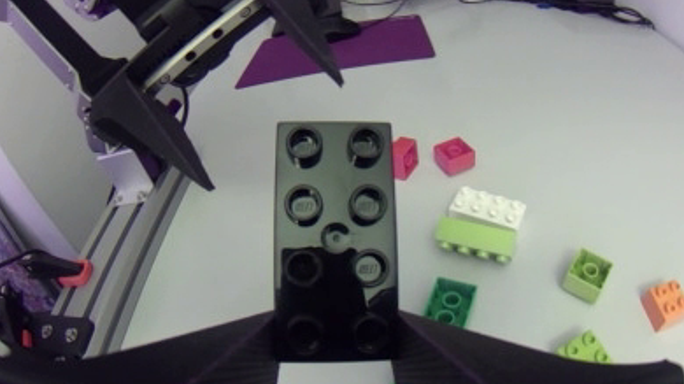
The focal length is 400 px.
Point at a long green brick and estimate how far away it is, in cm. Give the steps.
Location: (469, 237)
Edge pixels: (437, 231), (513, 248)
Apparent span = √((513 − 437)² + (248 − 231)²) = 78 px
Real span ≈ 6.1 cm
Depth = focal length × real span / apparent span = 400 × 6.1 / 78 = 31.3 cm
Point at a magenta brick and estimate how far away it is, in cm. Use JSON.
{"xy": [453, 149], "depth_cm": 39.1}
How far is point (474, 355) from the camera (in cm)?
6.4
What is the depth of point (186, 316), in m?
0.332
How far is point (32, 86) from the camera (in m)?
1.010
